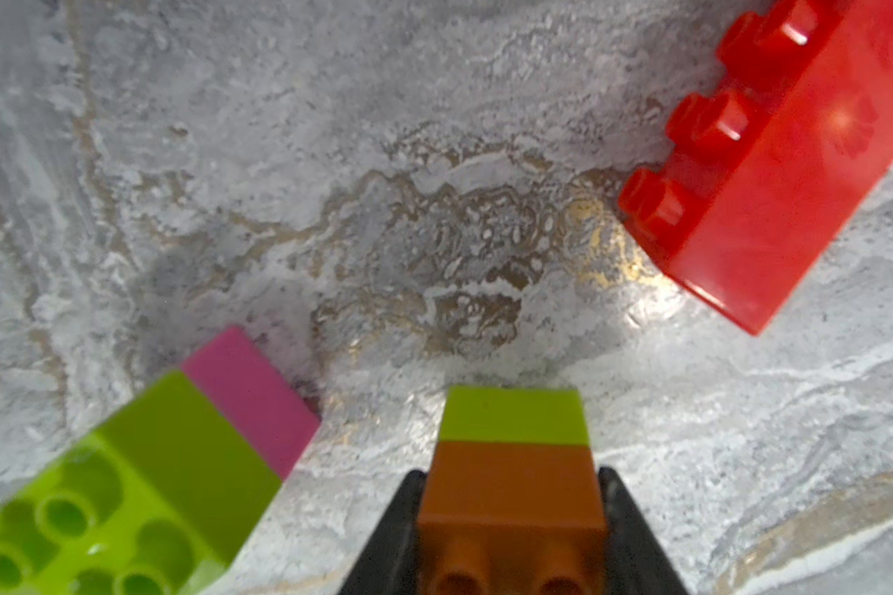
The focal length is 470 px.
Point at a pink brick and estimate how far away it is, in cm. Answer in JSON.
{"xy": [227, 367], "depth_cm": 9.8}
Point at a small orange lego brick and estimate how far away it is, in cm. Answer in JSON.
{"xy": [510, 521], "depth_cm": 7.2}
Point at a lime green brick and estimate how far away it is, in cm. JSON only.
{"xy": [134, 518], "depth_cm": 7.5}
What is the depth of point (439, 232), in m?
0.100
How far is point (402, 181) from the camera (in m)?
0.097
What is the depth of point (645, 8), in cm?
9.0
